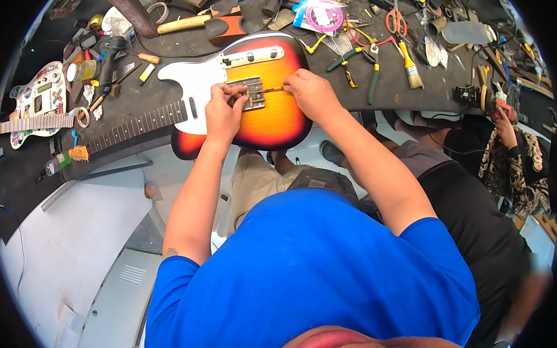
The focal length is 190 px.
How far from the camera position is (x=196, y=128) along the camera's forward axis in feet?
1.46

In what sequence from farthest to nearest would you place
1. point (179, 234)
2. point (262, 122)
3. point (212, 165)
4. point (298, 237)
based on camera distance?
point (262, 122), point (212, 165), point (179, 234), point (298, 237)

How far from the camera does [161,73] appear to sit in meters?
0.37

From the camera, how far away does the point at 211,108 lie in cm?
35.6

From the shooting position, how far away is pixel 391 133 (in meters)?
1.28

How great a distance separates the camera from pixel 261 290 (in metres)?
0.19

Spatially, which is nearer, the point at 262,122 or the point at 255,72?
the point at 255,72

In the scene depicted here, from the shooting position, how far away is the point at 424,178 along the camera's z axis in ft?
1.49

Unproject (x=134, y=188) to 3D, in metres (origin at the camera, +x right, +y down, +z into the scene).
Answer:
(-1.200, 0.123, 1.230)

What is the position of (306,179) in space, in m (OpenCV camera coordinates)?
(0.078, 0.016, 0.530)

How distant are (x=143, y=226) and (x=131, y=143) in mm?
1289

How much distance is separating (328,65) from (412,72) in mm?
305

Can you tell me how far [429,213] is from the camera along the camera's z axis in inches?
9.91

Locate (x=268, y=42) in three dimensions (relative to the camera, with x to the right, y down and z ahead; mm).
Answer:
(-24, -328, 385)

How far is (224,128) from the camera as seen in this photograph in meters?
0.38

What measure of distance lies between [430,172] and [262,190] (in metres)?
0.55

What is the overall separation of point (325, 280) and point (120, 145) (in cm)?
69.0

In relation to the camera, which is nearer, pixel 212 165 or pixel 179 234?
pixel 179 234

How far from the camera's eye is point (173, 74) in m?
0.38

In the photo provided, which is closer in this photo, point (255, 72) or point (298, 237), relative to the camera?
point (298, 237)

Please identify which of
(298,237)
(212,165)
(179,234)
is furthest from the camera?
(212,165)

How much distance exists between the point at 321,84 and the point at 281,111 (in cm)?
13.2

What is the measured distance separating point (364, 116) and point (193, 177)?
125.0 centimetres
